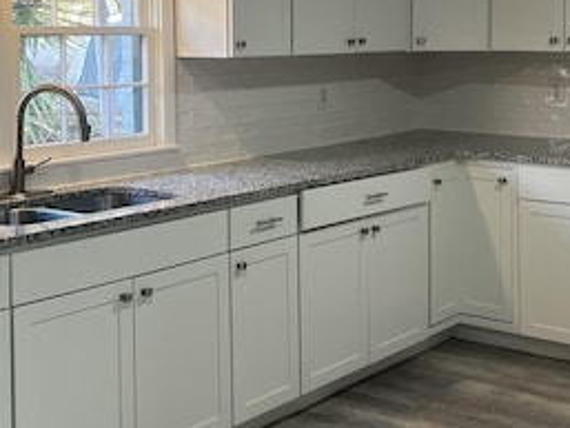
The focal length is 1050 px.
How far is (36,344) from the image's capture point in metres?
3.06

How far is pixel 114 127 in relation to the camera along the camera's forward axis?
414 cm

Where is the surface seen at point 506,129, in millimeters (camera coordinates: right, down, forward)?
(1131, -431, 5314)

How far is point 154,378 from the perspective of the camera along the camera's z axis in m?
3.43

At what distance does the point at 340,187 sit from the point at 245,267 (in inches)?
24.1

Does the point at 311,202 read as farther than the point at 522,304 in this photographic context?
No

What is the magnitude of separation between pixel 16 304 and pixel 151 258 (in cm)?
51

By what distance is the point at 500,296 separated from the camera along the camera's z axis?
4.77m

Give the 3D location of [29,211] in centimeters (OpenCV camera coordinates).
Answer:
(-84, -1, 350)

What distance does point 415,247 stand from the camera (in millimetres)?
4582

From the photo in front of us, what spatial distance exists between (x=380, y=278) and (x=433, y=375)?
1.67ft

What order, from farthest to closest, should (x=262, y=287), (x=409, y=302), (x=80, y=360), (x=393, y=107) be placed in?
(x=393, y=107)
(x=409, y=302)
(x=262, y=287)
(x=80, y=360)

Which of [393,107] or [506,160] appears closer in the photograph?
[506,160]

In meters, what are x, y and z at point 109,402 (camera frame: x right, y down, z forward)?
(-0.53, 0.57, 3.30)

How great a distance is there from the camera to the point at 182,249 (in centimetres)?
346

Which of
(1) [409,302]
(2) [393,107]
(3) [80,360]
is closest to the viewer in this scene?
(3) [80,360]

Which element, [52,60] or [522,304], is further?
[522,304]

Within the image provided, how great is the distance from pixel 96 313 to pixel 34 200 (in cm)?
60

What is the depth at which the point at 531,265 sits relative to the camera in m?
4.65

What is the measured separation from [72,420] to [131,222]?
0.60m

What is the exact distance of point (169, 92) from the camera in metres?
4.23

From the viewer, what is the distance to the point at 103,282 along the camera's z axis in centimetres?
321

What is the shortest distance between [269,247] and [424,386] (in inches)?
41.6
